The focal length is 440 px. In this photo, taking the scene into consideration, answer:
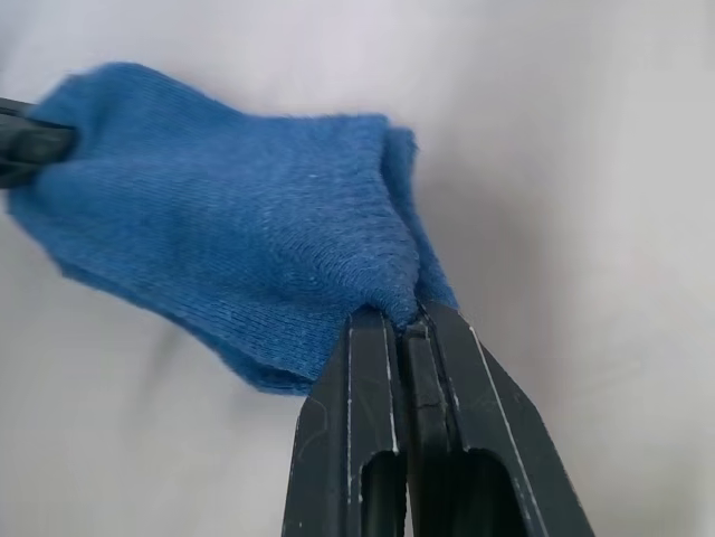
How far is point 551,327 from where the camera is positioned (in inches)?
4.70

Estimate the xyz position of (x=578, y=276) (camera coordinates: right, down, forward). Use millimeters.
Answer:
(64, 2, 122)

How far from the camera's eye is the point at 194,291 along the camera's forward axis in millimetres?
122

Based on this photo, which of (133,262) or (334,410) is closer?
(334,410)

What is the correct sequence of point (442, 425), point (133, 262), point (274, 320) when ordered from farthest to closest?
point (133, 262)
point (274, 320)
point (442, 425)

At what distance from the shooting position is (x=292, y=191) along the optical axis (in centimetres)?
11.4

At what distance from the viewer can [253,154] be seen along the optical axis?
0.133 metres

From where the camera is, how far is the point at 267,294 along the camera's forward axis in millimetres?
110

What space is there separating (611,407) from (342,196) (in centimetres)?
8.8

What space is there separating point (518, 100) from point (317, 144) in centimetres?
6.9

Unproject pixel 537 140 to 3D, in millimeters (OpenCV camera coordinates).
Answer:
(58, -40, 135)

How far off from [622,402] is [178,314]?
121 mm

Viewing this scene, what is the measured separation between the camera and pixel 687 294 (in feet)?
0.373

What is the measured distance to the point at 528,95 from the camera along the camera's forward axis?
0.140 m

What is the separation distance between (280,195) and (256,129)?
43 mm

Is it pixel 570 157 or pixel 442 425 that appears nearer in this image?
pixel 442 425

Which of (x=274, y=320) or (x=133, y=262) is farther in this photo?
(x=133, y=262)

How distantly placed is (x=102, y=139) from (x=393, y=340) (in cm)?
14.7

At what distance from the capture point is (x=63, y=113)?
162 mm

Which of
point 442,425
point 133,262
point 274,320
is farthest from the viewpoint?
point 133,262

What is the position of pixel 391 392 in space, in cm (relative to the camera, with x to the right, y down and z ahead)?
(0.6, 1.8, 6.4)

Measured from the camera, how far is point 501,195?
0.432ft

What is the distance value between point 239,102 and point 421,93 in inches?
2.86
